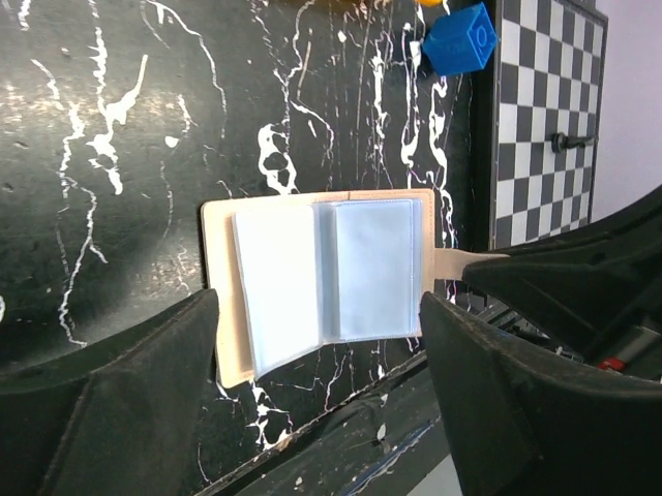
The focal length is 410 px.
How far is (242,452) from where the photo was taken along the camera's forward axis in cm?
24.9

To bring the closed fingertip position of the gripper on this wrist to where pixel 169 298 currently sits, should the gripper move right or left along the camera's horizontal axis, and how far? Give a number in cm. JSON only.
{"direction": "left", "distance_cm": 7.7}

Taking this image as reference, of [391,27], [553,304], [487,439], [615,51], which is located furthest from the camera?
[615,51]

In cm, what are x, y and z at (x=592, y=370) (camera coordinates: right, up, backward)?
(5.2, -2.3, -7.8)

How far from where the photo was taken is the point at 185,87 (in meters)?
0.198

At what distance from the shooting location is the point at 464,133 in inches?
14.71

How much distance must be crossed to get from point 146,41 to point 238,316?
145mm

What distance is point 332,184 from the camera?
27.1cm

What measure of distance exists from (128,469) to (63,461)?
20 mm

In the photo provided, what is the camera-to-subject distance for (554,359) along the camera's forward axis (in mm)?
86

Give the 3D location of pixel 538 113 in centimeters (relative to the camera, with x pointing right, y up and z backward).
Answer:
(22.7, 14.6, -42.4)

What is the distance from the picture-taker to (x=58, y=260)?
0.561ft

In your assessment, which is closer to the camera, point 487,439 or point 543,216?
point 487,439

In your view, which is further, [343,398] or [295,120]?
[343,398]

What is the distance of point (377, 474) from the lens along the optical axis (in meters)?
0.347

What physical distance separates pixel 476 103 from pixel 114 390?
38.5 centimetres

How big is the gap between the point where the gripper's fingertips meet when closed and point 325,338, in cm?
12.9

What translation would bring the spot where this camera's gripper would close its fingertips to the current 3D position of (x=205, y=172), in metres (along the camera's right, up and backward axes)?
(-0.060, 0.059, -0.061)

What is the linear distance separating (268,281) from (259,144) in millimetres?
79

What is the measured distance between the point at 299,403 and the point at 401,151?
0.662 feet

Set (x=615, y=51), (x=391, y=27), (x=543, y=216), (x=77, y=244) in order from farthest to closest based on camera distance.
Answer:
(x=615, y=51), (x=543, y=216), (x=391, y=27), (x=77, y=244)

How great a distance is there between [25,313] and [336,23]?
0.766ft

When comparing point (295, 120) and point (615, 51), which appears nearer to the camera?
point (295, 120)

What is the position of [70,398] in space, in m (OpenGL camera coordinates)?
(-0.038, -0.022, -0.061)

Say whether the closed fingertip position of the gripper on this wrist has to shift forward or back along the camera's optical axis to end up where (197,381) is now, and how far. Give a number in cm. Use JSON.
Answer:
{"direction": "back", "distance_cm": 2.7}

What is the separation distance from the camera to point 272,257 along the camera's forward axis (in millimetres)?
238

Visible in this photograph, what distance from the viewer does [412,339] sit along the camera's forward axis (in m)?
0.358
